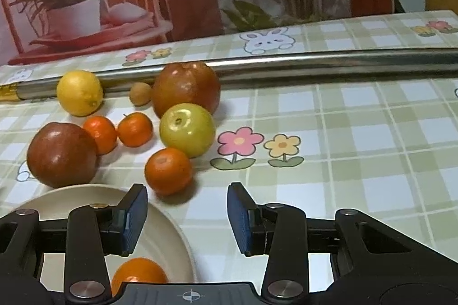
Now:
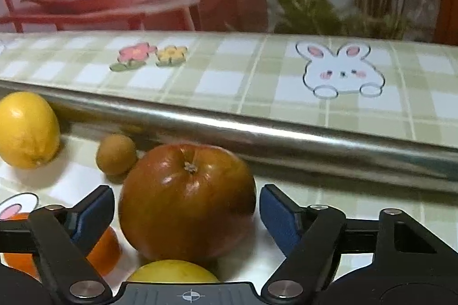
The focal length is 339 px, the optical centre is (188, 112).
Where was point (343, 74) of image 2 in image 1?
[268, 42]
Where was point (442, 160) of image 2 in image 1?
[319, 57]
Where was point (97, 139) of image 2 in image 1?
[126, 94]
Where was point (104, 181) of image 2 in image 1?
[134, 110]
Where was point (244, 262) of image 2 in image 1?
[220, 121]
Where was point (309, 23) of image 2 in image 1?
hidden
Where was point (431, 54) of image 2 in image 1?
[330, 24]
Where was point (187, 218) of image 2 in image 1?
[186, 86]
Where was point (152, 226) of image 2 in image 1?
[170, 95]
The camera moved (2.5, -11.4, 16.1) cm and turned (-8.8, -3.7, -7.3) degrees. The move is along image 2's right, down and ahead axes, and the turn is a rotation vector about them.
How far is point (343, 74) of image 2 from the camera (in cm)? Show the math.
In image 1: (268, 42)
Lens distortion: too large to triangulate
Estimated depth ≈ 25.9 cm
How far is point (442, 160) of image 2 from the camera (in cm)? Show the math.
In image 1: (319, 57)
Lens distortion: too large to triangulate
Estimated depth ≈ 14.8 cm
